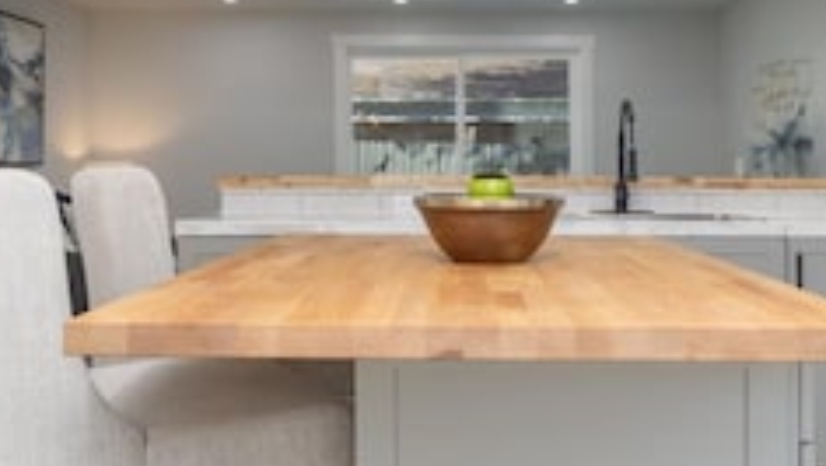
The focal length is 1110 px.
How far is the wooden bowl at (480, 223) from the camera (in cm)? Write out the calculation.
Edge pixels: (414, 204), (562, 206)
Actual size ~ 24.7 cm
Size in the image = sqrt((562 - 414)**2 + (206 - 204)**2) = 148 px
Distance = focal length * actual size / size in the image = 1110 * 24.7 / 148 = 185.2 cm
